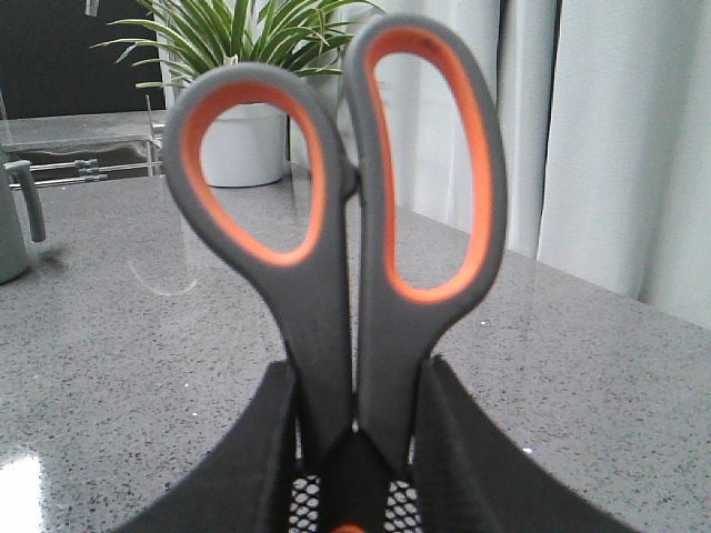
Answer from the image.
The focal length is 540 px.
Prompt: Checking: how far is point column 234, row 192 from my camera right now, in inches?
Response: ~33.9 in

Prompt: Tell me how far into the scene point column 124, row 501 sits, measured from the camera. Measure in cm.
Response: ~25.8 cm

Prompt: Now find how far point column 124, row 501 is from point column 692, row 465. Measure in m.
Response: ~0.283 m

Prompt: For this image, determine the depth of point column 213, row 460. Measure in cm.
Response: ~7.8 cm

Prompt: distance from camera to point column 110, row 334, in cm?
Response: ~41.4 cm

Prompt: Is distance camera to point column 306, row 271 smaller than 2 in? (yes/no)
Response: no

